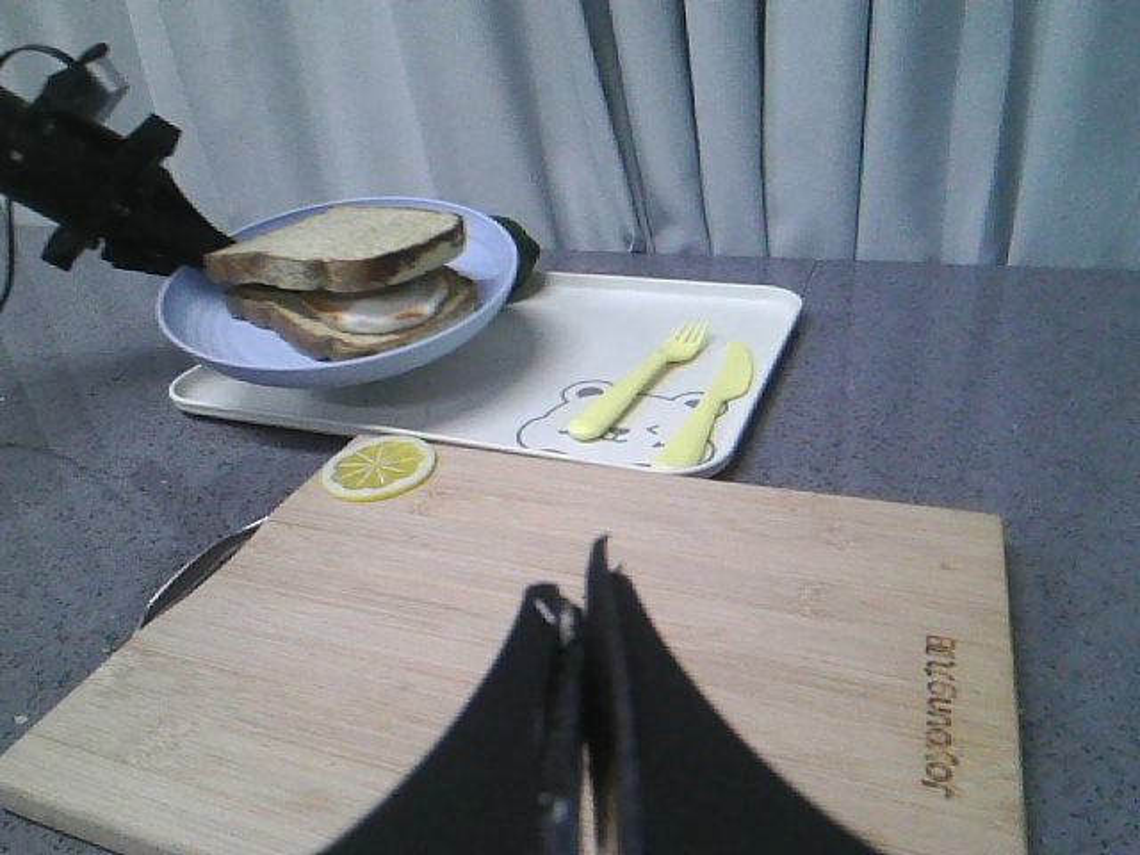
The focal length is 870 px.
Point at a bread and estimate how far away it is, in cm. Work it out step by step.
Location: (350, 248)
Edges: (221, 248), (462, 248)
Size in the image = 462 - 221 = 241 px
Physical size: about 15.1 cm
Distance = focal length * physical size / size in the image = 870 * 15.1 / 241 = 54.5 cm
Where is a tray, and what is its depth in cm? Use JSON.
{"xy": [508, 390], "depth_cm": 55.4}
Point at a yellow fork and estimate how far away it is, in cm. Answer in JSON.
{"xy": [595, 419], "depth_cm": 49.8}
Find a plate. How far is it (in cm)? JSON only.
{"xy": [243, 351], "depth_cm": 53.3}
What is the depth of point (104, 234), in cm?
52.8
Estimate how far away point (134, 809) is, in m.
0.285
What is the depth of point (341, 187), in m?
0.878
